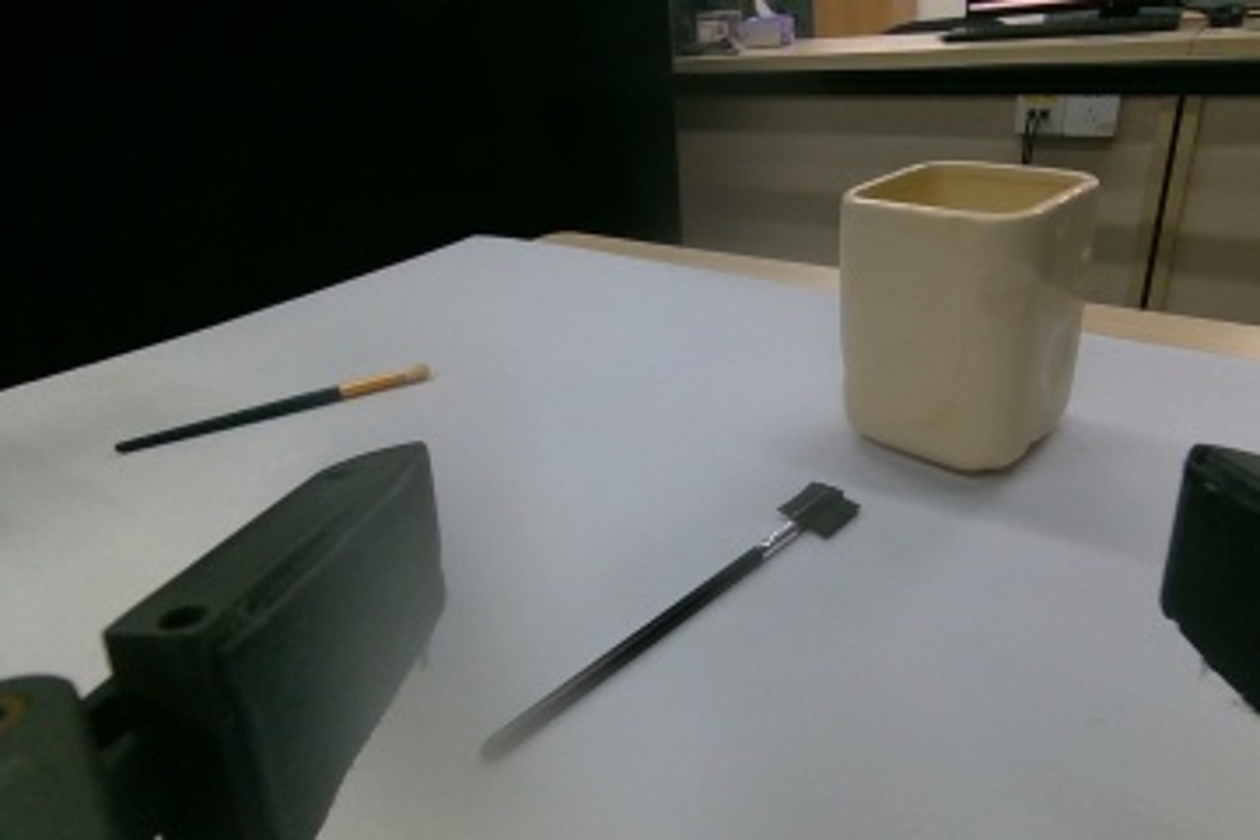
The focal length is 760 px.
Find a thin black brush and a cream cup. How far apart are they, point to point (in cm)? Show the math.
Thin black brush: at (666, 624), depth ≈ 25.4 cm
Cream cup: at (964, 316), depth ≈ 28.0 cm
Gap in the image plane ≈ 15.1 cm
Depth gap = 28.0 - 25.4 = 2.6 cm
Straight-line distance = √(gap in the image plane² + depth gap²) = √(15.1² + 2.6²) = 15.3 cm
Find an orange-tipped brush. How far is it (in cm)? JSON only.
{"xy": [274, 411], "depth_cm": 42.1}
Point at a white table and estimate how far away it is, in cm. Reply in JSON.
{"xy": [1083, 701], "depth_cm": 21.5}
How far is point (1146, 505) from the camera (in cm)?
29.0
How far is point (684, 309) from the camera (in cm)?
51.5
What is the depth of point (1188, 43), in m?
1.208
